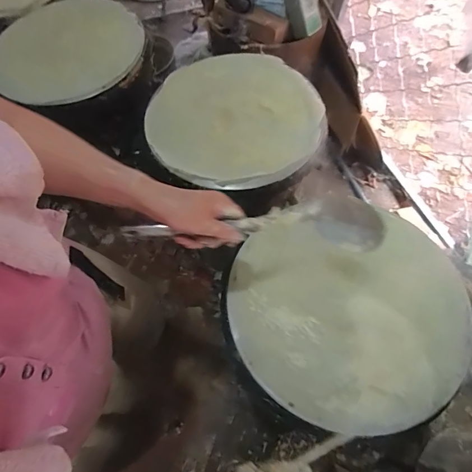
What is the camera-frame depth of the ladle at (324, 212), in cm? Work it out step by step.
Opposite edges: (121, 227), (381, 242)
Real span across the view ≈ 34.6 cm
Span in pixels = √((381 - 121)² + (242 - 227)²) = 260 px
Focal length ≈ 360 px
Distance from the camera = focal length · real span / span in pixels = 360 · 34.6 / 260 = 47.9 cm
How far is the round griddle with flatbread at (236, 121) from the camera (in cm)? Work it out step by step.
Opposite edges: (143, 121), (327, 121)
Real span across the view ≈ 39.5 cm
Span in pixels = 327 - 143 = 184 px
Distance from the camera = focal length · real span / span in pixels = 360 · 39.5 / 184 = 77.3 cm
